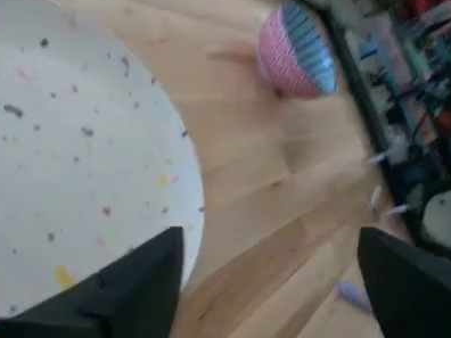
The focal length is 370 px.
How far past the fingertips, in the pointing direction, is the plate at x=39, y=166? Use centimeters. Reply in plain English.
Roughly 8.8cm.
What lateral offset do the fingertips have to make up to be aligned with the plate? Use centimeters. Reply in plain English.
It comes to 12.0cm left.
